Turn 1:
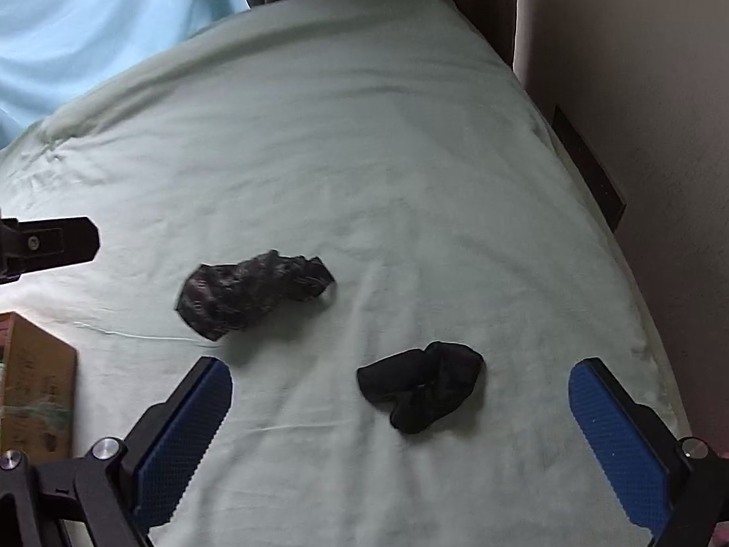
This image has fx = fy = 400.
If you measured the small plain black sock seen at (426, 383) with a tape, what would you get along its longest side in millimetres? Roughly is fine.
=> Around 84 millimeters
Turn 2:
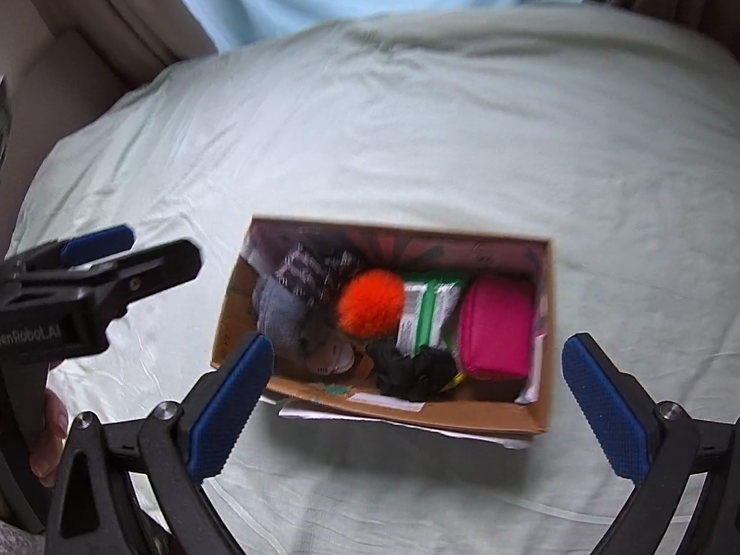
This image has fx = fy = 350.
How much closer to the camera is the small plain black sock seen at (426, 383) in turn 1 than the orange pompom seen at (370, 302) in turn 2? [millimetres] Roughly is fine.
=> 58 millimeters
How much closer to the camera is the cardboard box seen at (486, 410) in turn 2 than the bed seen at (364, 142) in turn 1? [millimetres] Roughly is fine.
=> 138 millimeters
